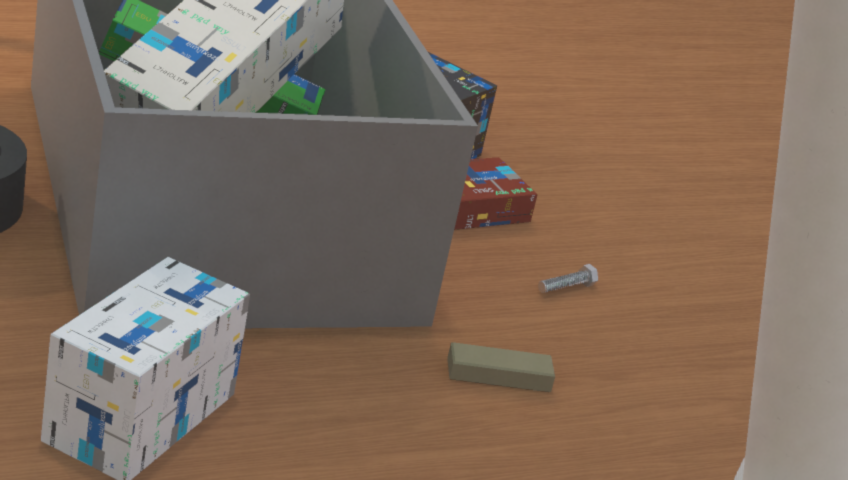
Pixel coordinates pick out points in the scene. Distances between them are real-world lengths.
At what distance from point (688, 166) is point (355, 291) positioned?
491 millimetres

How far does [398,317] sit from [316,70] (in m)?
0.36

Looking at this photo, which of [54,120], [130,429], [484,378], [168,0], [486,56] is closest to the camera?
[130,429]

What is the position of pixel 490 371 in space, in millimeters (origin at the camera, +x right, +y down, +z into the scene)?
(48, 94, 1158)

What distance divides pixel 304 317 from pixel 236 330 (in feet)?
0.41

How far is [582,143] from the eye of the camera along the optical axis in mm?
1550

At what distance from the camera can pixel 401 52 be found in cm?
126.6

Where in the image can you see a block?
(500, 367)

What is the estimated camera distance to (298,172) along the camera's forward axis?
43.79 inches

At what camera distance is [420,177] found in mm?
1144

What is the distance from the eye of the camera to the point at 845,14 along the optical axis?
0.70 m

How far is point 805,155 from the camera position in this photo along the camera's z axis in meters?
0.74

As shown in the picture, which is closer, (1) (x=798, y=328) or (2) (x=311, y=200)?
(1) (x=798, y=328)

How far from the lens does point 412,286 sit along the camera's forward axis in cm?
119.3

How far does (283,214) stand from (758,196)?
57.2cm

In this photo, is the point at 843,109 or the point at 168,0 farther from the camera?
the point at 168,0

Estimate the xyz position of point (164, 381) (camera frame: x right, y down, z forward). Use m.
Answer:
(-0.159, 0.086, 0.989)

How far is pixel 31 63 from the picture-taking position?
4.834ft
